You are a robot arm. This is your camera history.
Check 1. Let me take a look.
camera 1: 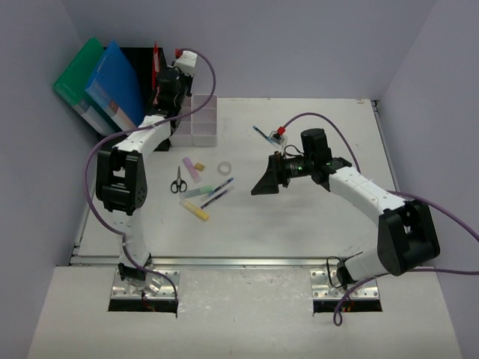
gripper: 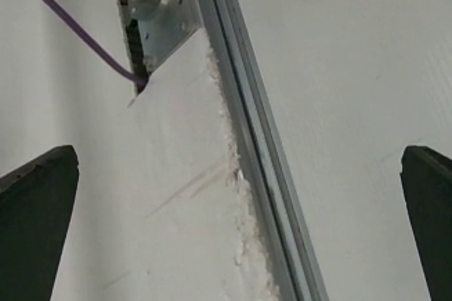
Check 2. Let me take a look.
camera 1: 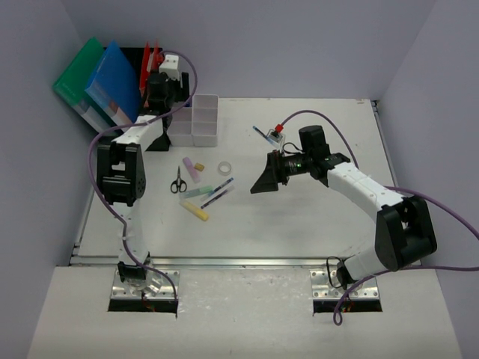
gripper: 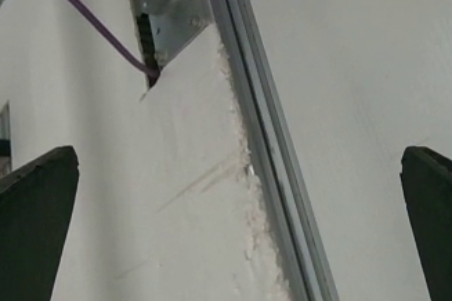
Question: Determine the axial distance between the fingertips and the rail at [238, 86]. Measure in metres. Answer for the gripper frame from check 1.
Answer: 0.210 m

